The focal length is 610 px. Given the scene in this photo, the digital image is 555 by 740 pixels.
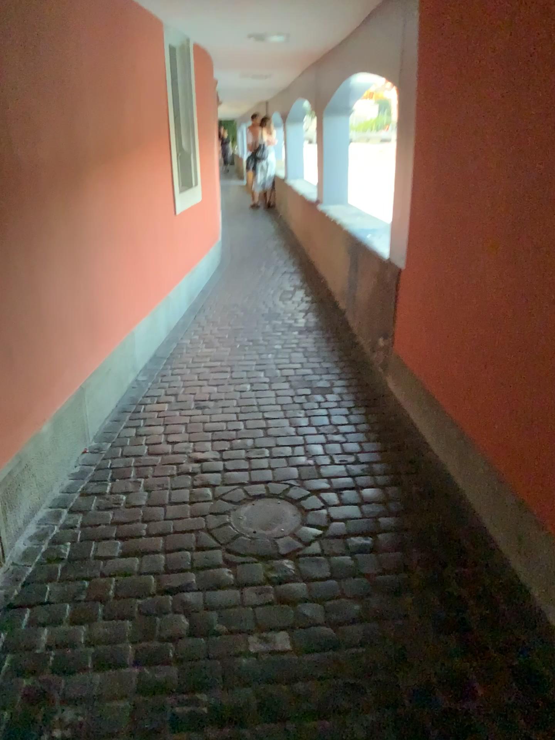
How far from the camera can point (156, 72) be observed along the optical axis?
3.92 metres

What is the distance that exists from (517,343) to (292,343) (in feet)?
7.14

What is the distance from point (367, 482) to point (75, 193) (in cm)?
169

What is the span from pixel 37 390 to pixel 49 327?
257 millimetres

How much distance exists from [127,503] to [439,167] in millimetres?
1825

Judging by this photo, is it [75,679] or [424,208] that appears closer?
[75,679]

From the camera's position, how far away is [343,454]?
8.61 ft

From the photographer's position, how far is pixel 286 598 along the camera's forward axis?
72.0 inches

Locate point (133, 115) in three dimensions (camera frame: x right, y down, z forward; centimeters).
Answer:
(-80, -137, 342)

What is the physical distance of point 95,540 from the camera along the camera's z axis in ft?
6.89

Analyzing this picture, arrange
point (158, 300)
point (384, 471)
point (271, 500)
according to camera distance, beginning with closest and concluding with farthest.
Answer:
1. point (271, 500)
2. point (384, 471)
3. point (158, 300)

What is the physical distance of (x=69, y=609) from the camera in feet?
5.92

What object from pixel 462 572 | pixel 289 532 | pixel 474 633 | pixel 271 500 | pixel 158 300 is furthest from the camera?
pixel 158 300

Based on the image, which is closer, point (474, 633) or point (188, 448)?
point (474, 633)

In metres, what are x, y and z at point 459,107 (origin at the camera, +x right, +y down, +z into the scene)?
(0.68, -0.94, 2.26)

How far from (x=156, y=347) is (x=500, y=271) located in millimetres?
2447

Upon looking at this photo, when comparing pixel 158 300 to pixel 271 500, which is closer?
pixel 271 500

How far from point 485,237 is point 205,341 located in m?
2.30

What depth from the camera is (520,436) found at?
6.21 feet

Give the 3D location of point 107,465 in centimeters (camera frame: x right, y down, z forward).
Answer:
(-71, 43, 257)

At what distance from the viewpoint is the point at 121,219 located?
3234mm

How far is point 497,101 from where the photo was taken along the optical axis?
1948 millimetres

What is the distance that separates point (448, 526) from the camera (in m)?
2.14
